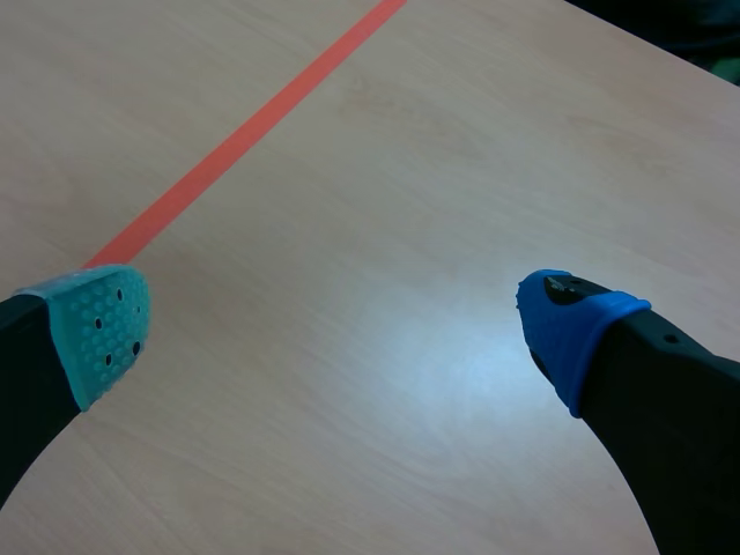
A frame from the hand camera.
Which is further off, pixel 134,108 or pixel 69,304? My answer is pixel 134,108.
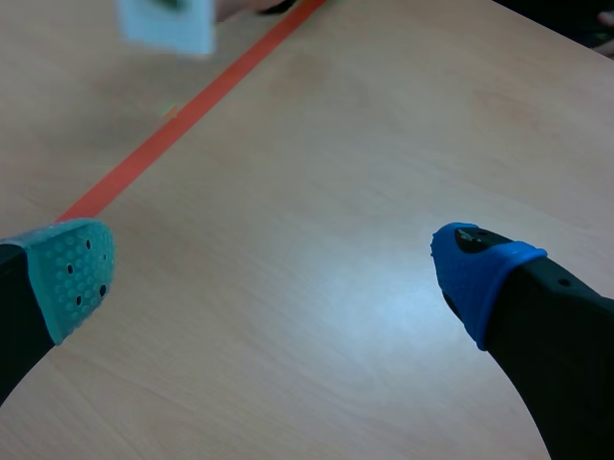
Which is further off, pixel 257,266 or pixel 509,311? My answer is pixel 257,266.
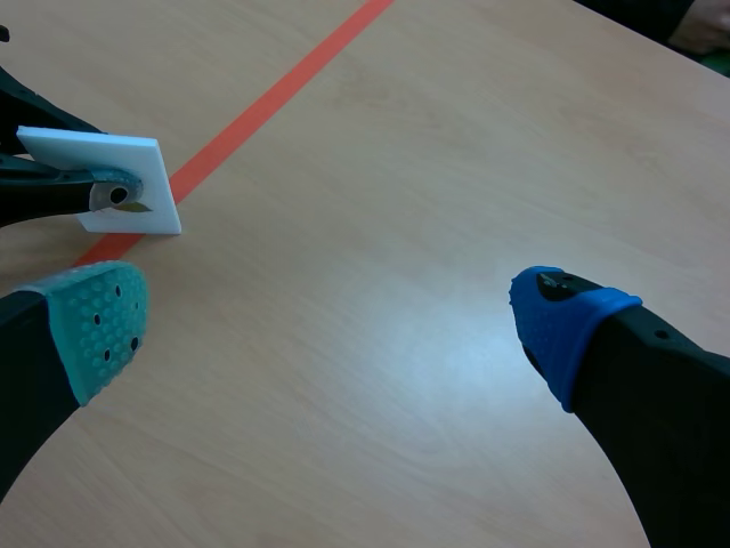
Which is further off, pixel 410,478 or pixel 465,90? My answer is pixel 465,90.
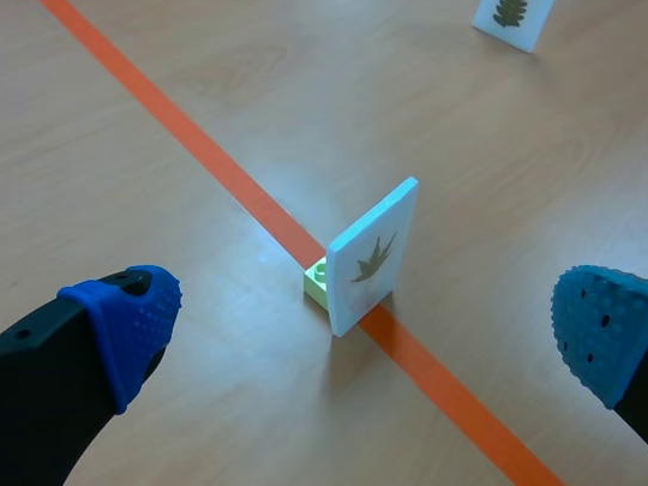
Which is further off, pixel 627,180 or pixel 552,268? My answer is pixel 627,180.
